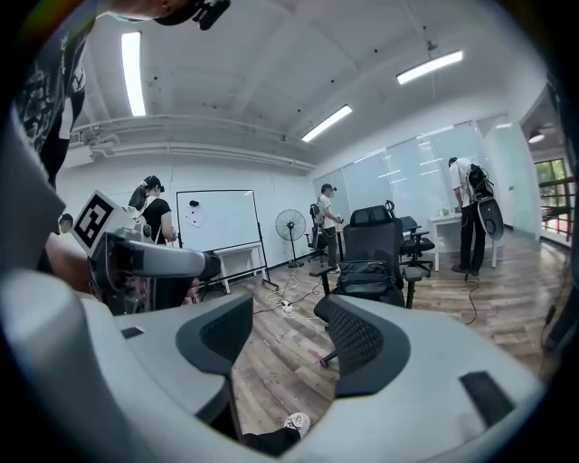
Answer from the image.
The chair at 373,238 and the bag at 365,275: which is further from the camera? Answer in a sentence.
Between the bag at 365,275 and the chair at 373,238, the one that lies farther from the camera is the chair.
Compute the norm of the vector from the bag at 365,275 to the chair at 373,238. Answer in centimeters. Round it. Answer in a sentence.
distance from the bag at 365,275 to the chair at 373,238 is roughly 40cm
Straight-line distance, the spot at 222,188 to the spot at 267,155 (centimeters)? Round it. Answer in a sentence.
The straight-line distance between the spot at 222,188 and the spot at 267,155 is 135cm.
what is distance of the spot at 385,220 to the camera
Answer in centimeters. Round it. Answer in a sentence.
In camera coordinates, the spot at 385,220 has a depth of 101cm.
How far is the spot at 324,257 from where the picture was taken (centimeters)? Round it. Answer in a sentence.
The image puts the spot at 324,257 at a depth of 360cm.
